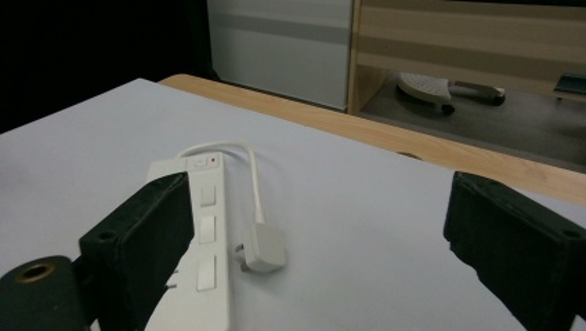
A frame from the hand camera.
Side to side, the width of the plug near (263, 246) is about 41 millimetres.
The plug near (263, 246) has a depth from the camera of 242 millimetres.
